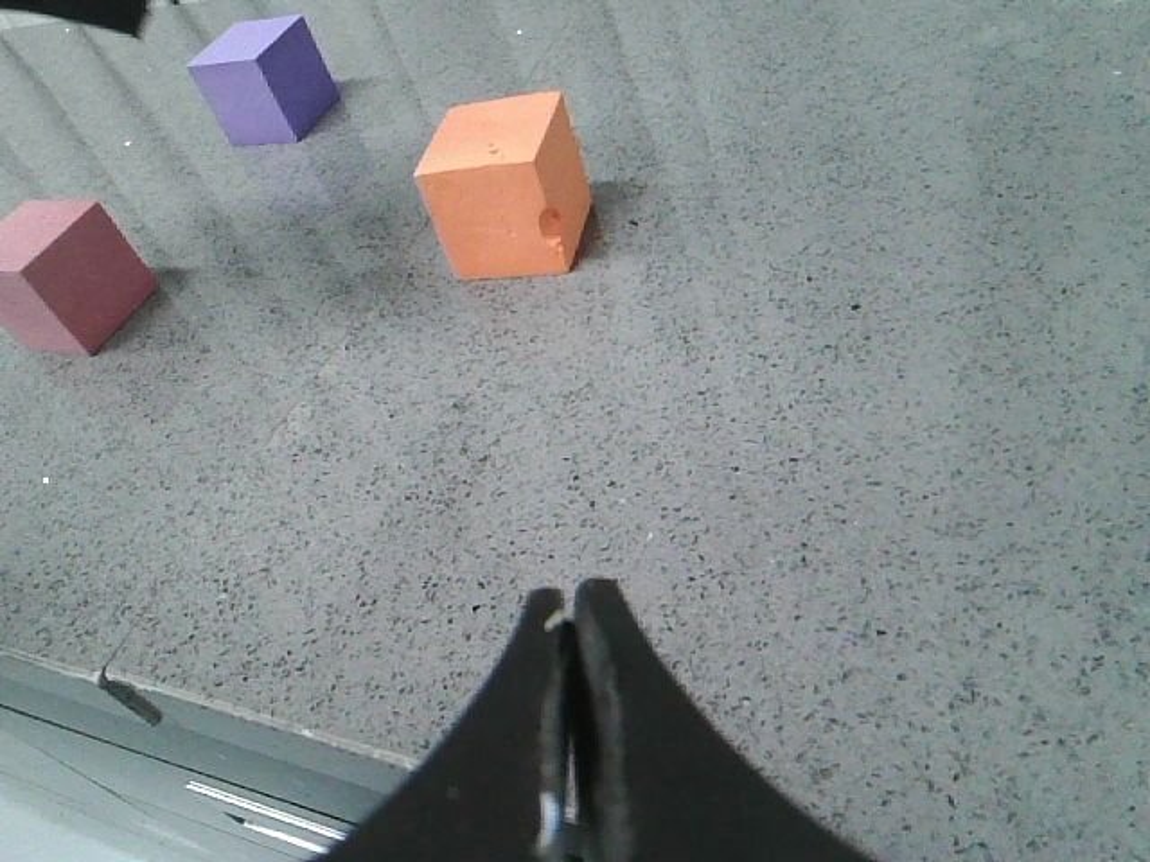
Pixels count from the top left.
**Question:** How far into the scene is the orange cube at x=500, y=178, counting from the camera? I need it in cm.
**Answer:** 39.2 cm

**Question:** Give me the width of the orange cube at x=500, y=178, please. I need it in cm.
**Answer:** 8.2 cm

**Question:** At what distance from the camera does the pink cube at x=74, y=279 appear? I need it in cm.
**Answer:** 46.7 cm

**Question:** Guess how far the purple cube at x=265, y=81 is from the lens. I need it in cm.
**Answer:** 57.3 cm

